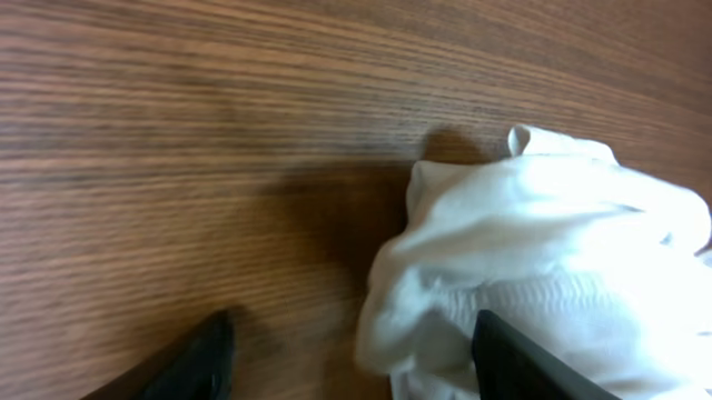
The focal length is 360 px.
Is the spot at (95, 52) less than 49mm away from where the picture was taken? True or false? false
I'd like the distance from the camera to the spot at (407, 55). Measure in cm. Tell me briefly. The spot at (407, 55) lies at roughly 13cm from the camera.
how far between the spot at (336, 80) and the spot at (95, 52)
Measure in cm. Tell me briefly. Between the spot at (336, 80) and the spot at (95, 52), the distance is 6cm.
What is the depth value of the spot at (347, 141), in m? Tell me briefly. The camera sees the spot at (347, 141) at a depth of 0.12m.
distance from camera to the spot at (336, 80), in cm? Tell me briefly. The camera is separated from the spot at (336, 80) by 11cm.
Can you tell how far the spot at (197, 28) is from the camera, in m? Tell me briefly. The estimated depth of the spot at (197, 28) from the camera is 0.09m.
